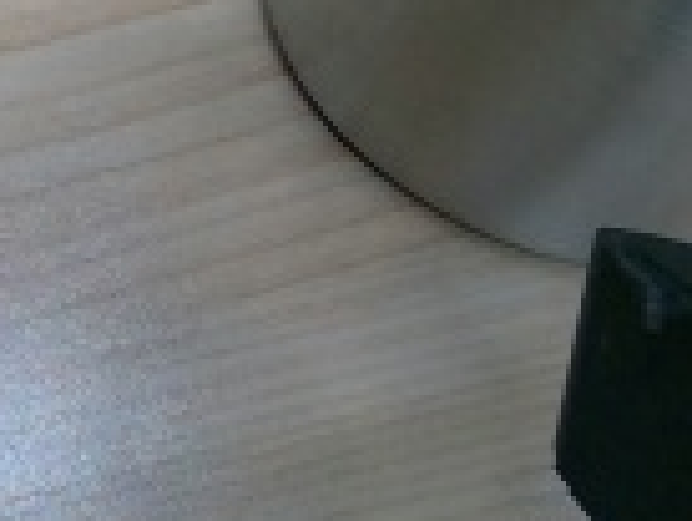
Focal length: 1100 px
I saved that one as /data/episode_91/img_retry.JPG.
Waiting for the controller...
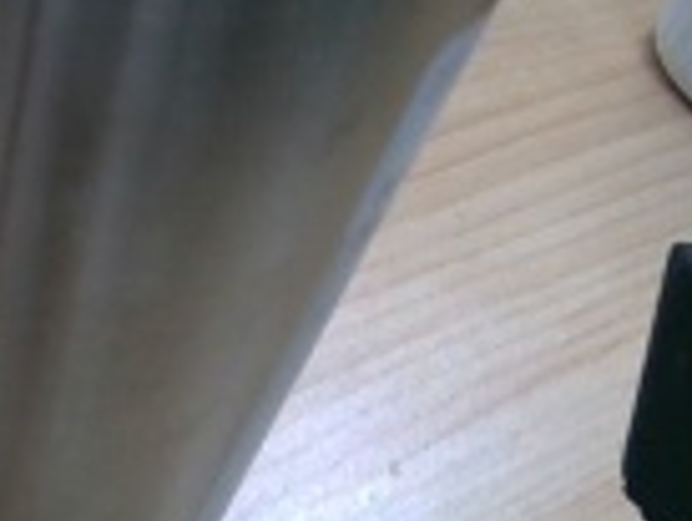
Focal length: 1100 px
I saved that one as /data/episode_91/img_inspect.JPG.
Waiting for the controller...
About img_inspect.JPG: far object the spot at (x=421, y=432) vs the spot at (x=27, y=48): The spot at (x=421, y=432).
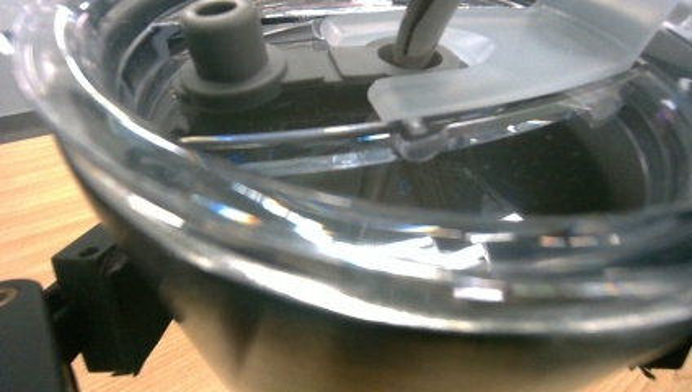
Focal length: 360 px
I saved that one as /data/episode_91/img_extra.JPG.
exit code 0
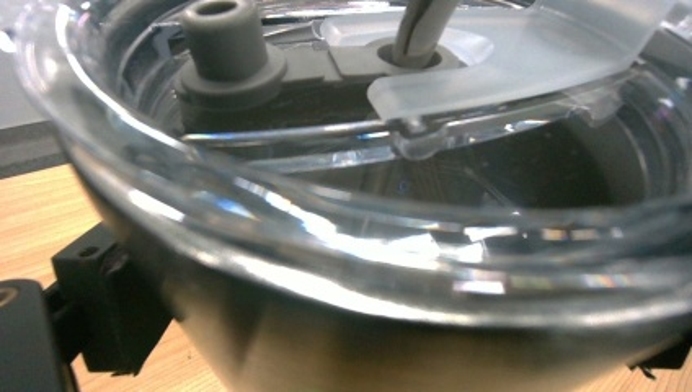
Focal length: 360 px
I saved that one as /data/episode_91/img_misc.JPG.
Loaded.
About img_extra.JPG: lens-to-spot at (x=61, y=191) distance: 0.336 m.
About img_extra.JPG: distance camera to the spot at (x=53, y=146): 0.386 m.
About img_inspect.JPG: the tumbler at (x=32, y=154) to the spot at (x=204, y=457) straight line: 0.056 m.
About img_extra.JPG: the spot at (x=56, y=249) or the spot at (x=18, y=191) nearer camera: The spot at (x=56, y=249).
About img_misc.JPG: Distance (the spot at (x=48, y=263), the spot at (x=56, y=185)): 0.115 m.
